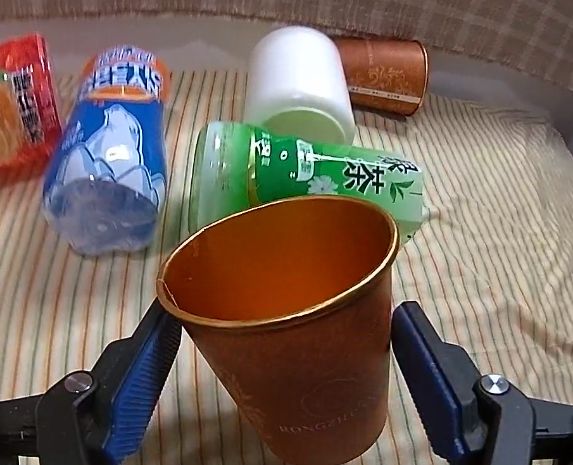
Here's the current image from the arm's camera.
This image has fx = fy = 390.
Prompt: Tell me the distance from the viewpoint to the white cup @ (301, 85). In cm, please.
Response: approximately 21.8 centimeters

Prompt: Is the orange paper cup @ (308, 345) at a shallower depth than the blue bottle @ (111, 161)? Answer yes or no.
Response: yes

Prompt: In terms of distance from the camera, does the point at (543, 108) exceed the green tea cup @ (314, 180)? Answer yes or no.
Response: yes

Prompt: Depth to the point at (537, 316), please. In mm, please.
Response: approximately 226 millimeters

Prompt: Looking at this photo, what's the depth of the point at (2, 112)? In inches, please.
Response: approximately 6.6 inches

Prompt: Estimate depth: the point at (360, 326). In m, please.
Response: approximately 0.091 meters

